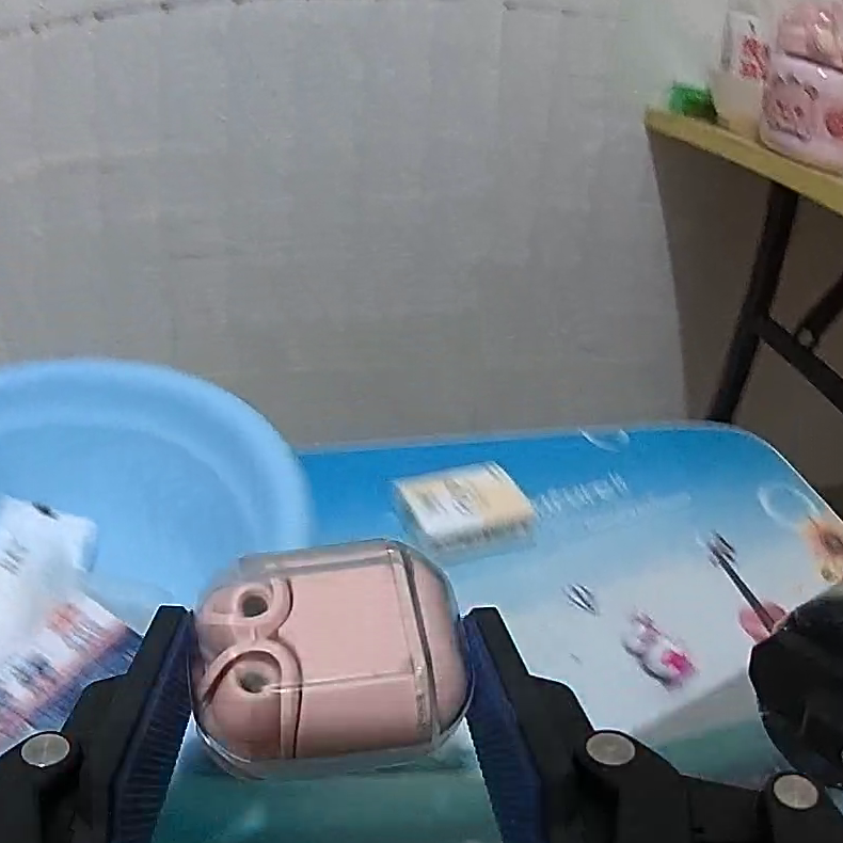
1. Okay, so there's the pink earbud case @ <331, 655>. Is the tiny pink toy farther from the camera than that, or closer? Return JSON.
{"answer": "farther"}
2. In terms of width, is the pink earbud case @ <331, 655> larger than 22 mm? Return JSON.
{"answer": true}
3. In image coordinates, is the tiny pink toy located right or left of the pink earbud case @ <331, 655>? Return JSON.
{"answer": "right"}
